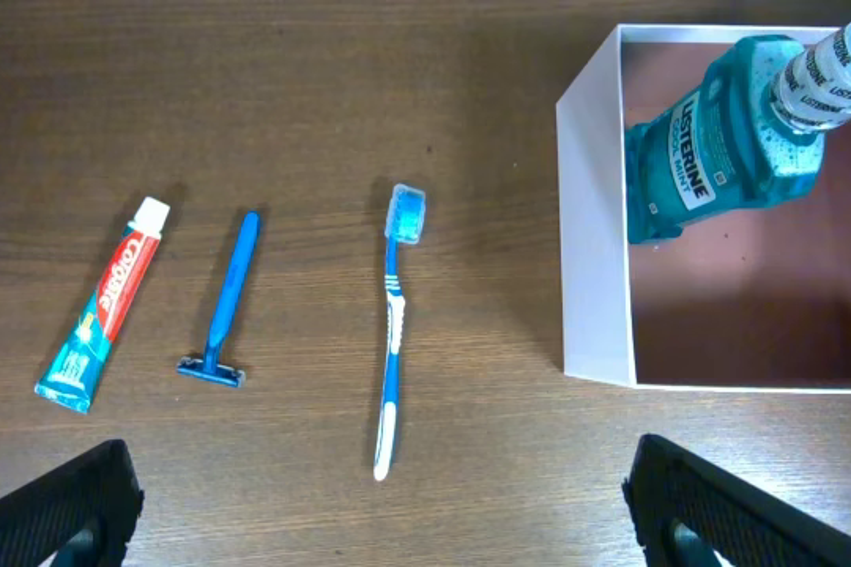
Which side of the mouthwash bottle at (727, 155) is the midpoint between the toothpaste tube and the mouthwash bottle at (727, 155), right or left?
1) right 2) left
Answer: 2
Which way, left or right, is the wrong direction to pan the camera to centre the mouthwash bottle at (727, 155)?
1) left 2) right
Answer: 1
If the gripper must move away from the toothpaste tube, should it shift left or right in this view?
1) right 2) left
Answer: 1
